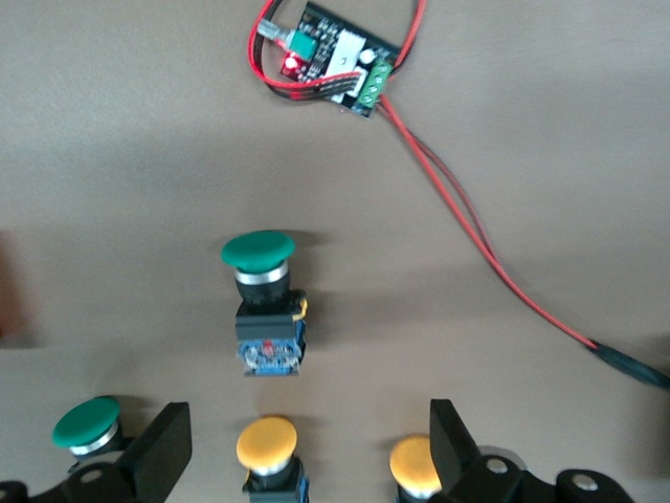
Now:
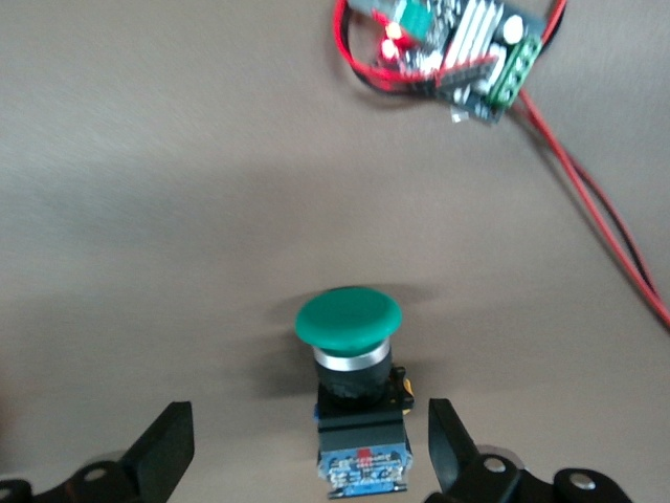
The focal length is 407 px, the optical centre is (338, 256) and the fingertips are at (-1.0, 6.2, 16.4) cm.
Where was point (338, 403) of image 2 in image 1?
[250, 309]
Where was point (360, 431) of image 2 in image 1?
[264, 328]
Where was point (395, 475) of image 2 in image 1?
[289, 363]
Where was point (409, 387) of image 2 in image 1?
[305, 305]
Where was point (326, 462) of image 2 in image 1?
[241, 349]
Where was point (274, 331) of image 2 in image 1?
[213, 260]
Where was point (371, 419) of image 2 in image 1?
[271, 320]
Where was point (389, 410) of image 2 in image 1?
[284, 314]
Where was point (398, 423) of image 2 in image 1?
[290, 325]
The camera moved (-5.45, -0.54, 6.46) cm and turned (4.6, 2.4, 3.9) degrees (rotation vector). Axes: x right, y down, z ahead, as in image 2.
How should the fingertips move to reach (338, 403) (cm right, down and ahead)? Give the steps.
In image 1: (250, 309)
Lens distortion: small
With the camera's turn undone = (250, 309) rotated by (-4.6, -2.4, -3.9) degrees = (236, 350)
Disparity in x = 236 - 338 = -102 px
Pixels from centre = 236 - 338 = -102 px
Depth = (focal length * move right - pixels from centre * move ahead) / disparity = (407 * (-5.45) - (-102) * 6.46) / (-102) = (-2218.15 - (-658.92)) / (-102) = -1559.23 / (-102) = 15.3 cm
Right of the camera = (x - centre x) * depth / focal length = (338 - 338) * 15.3 / 407 = 0.0 cm
Down from the camera = (y - centre y) * depth / focal length = (403 - 256) * 15.3 / 407 = 5.5 cm
From the fingertips = (right, down, depth) - fingertips = (0.0, 5.5, 15.3) - (-1.0, 6.2, 16.4) = (1.0, -0.7, -1.1) cm
Between the fingers? yes
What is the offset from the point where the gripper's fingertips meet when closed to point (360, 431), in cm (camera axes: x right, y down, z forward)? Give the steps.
In image 1: (264, 328)
Lens distortion: small
With the camera's turn undone = (264, 328) rotated by (-4.6, -2.4, -3.9) degrees = (251, 369)
Disparity in x = 251 - 360 = -109 px
Pixels from centre = 251 - 338 = -87 px
Depth = (focal length * move right - pixels from centre * move ahead) / disparity = (407 * (-5.45) - (-87) * 6.46) / (-109) = (-2218.15 - (-562.02)) / (-109) = -1656.13 / (-109) = 15.2 cm
Right of the camera = (x - centre x) * depth / focal length = (360 - 338) * 15.2 / 407 = 0.8 cm
Down from the camera = (y - centre y) * depth / focal length = (431 - 256) * 15.2 / 407 = 6.5 cm
From the fingertips = (right, down, depth) - fingertips = (0.8, 6.5, 15.2) - (-1.0, 6.2, 16.4) = (1.8, 0.3, -1.2) cm
Between the fingers? yes
